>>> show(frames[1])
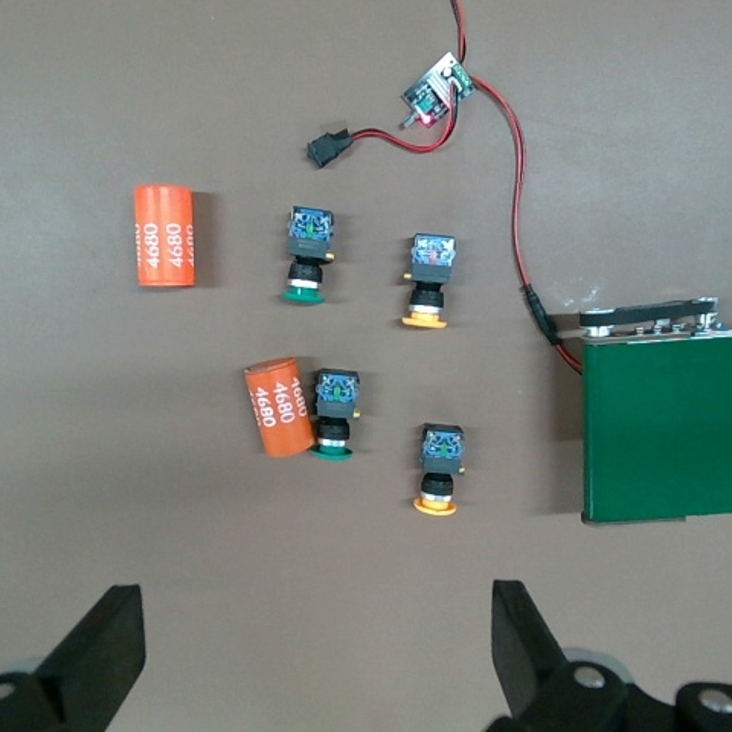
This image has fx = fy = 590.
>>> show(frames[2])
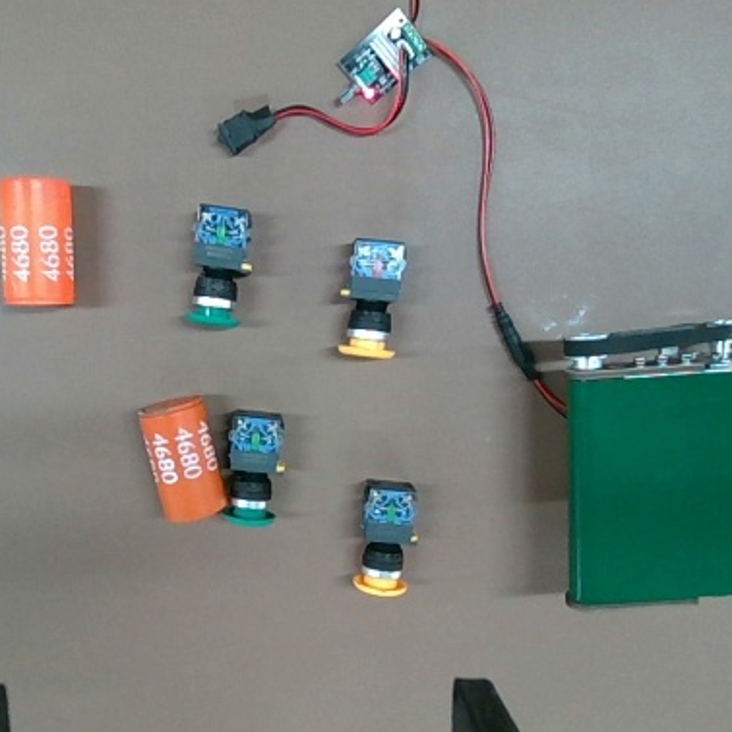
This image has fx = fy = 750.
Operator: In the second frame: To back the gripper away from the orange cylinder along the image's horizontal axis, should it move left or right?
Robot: right
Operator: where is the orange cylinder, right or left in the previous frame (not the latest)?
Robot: left
